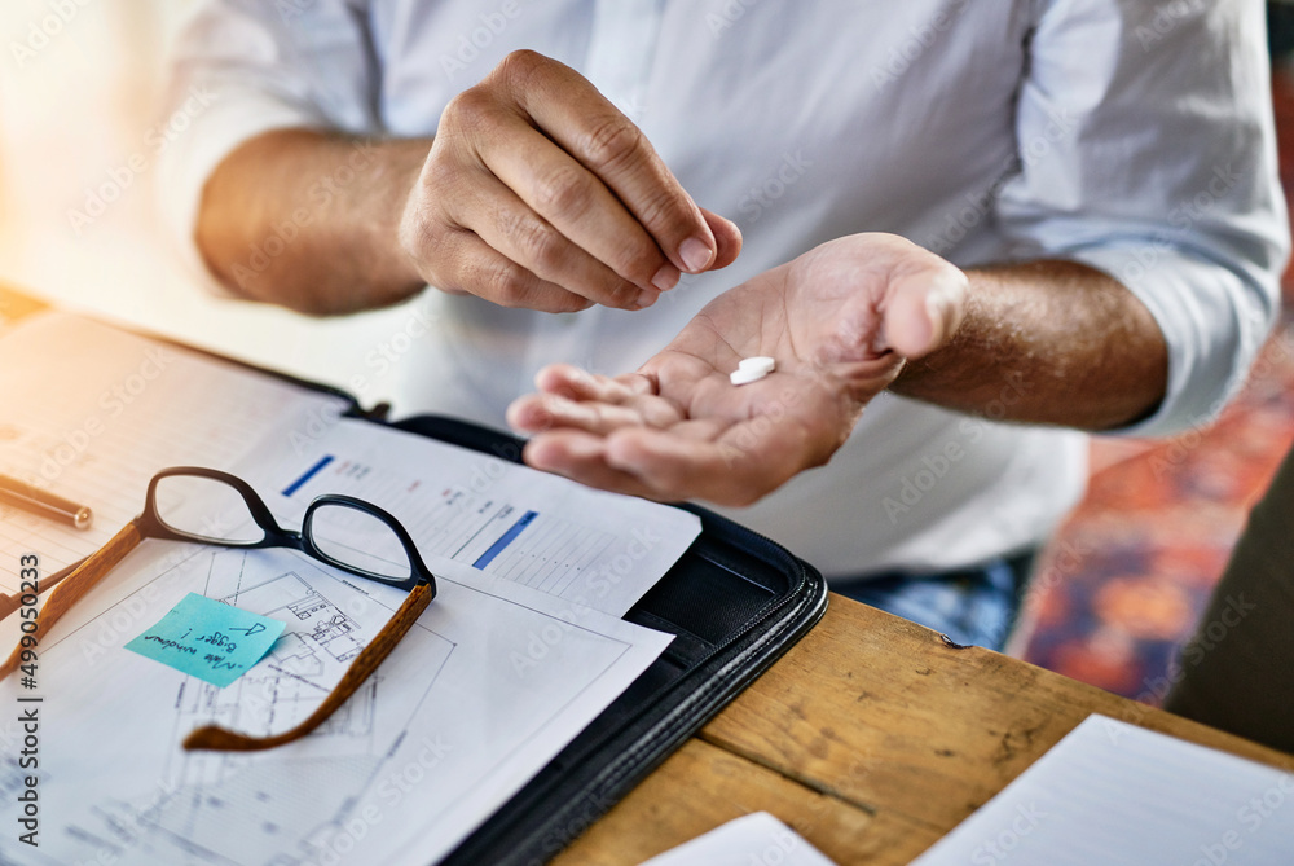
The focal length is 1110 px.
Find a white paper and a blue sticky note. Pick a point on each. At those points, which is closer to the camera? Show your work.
White paper: at (487, 513), depth ≈ 56.5 cm
Blue sticky note: at (208, 640), depth ≈ 47.6 cm
Compare the depths: 47.6 < 56.5
Answer: blue sticky note
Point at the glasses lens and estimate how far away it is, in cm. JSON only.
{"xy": [206, 510], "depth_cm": 55.9}
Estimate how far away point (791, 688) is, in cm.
47.2
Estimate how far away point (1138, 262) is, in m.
0.73
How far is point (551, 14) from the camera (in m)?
0.73
